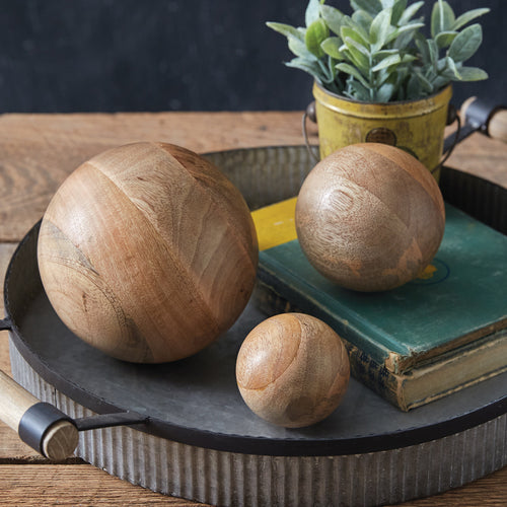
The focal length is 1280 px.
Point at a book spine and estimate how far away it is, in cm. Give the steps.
Pixel: (356, 355)
Opposite edges: (257, 286), (407, 408)
Size in the image = sqrt((407 - 257)^2 + (408 - 286)^2) = 193 px
Real size ≈ 13.9 cm
Distance from the camera = focal length * real size / size in the image = 1280 * 13.9 / 193 = 92.2 cm
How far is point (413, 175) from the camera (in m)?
0.916
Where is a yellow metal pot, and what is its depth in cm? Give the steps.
Pixel: (384, 124)
Opposite edges: (316, 118), (443, 130)
Size in the image = sqrt((443 - 316)^2 + (130 - 118)^2) = 128 px
Real size ≈ 10.5 cm
Distance from the camera = focal length * real size / size in the image = 1280 * 10.5 / 128 = 105.0 cm
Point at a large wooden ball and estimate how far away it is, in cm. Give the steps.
Pixel: (147, 252)
Opposite edges: (76, 169), (218, 334)
Size in the image = sqrt((218 - 76)^2 + (334 - 169)^2) = 218 px
Real size ≈ 15.0 cm
Distance from the camera = focal length * real size / size in the image = 1280 * 15.0 / 218 = 88.1 cm
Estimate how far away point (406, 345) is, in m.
0.902
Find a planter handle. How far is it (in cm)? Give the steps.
Pixel: (305, 134)
Opposite edges: (309, 103), (315, 162)
Size in the image = sqrt((315 - 309)^2 + (162 - 103)^2) = 59 px
Real size ≈ 5.3 cm
Distance from the camera = focal length * real size / size in the image = 1280 * 5.3 / 59 = 115.0 cm
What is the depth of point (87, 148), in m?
1.320
